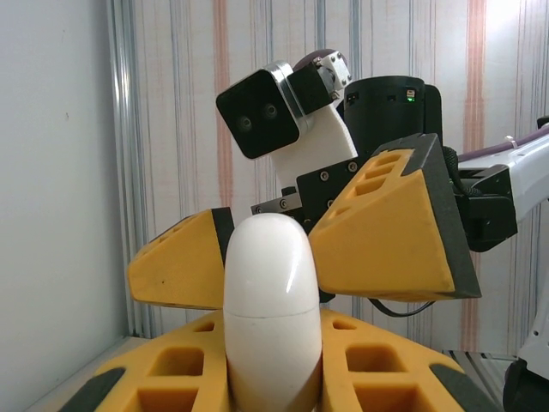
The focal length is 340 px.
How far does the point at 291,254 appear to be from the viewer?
2.84 inches

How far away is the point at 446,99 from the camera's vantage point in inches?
26.44

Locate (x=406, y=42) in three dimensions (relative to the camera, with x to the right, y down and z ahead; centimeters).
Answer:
(27.4, -33.2, 67.8)

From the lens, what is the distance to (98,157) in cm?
82.8

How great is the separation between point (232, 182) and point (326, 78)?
633mm

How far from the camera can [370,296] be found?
0.092 m

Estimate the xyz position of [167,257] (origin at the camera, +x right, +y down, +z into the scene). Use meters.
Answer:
(-0.052, 0.026, 0.167)

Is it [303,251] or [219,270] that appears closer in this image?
[303,251]

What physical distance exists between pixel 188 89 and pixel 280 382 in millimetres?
817

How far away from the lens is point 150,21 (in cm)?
79.7

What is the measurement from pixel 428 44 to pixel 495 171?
1.690 feet

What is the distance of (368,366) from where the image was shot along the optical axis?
73 mm

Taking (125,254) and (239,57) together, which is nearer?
(239,57)

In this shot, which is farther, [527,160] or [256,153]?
[527,160]

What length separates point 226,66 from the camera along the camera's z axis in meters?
0.768

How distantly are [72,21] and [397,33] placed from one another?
0.712 metres

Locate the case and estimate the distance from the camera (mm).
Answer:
(272, 309), 65 mm

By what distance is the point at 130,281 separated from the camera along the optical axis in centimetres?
15.1
